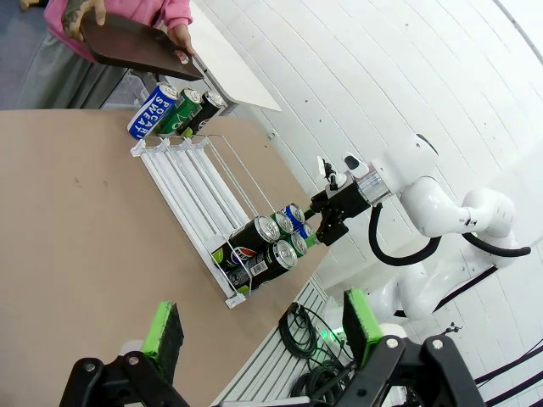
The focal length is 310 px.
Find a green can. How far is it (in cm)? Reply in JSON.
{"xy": [294, 239], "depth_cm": 60.7}
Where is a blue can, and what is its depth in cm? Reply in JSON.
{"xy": [293, 211], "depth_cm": 66.5}
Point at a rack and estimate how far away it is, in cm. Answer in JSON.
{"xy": [202, 191], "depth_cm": 69.0}
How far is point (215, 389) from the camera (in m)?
0.431
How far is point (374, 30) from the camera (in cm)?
180.0
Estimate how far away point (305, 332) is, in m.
0.937
